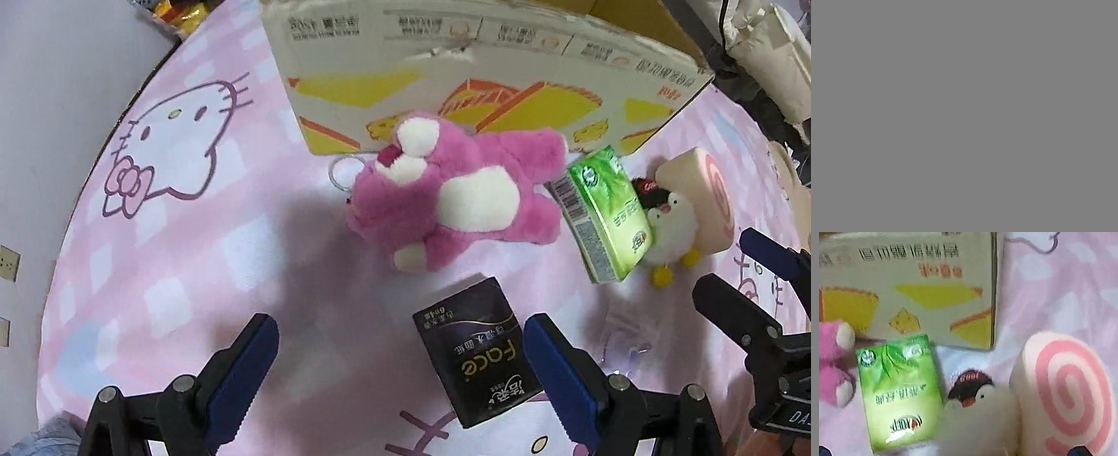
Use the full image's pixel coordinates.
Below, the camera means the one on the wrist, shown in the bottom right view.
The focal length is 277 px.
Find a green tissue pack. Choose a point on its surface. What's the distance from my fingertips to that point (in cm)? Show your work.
Where the fingertips would meet: pixel (952, 445), depth ≈ 12.9 cm
Green tissue pack: pixel (899, 394), depth ≈ 17.5 cm
Forward = object depth - fingertip depth = 17.5 - 12.9 = 4.6 cm
Right of the fingertips ≈ -3.3 cm
Down from the fingertips ≈ -2.0 cm
Straight-line distance = sqrt(forward^2 + right^2 + down^2) = sqrt(4.6^2 + (-3.3)^2 + (-2.0)^2) = 6.0 cm
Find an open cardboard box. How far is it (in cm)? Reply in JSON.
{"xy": [879, 269], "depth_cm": 15.1}
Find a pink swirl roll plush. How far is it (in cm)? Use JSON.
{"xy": [1066, 403], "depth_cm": 13.4}
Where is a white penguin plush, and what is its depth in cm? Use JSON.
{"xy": [977, 425], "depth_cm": 15.5}
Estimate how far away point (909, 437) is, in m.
0.166
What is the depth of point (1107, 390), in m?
0.135
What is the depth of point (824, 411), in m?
0.205
